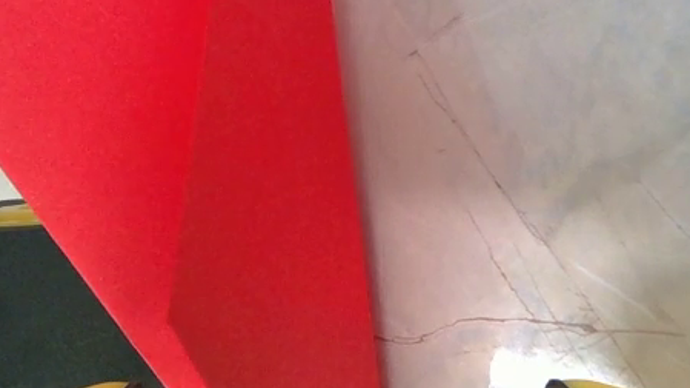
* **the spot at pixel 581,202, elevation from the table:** 0 millimeters.
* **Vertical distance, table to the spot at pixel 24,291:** 58 millimeters.
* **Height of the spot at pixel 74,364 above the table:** 52 millimeters.
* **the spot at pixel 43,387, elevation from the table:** 57 millimeters.
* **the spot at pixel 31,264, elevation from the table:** 56 millimeters.
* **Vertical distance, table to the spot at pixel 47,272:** 54 millimeters.
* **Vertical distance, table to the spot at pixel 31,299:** 57 millimeters.
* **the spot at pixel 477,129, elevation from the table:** 0 millimeters.
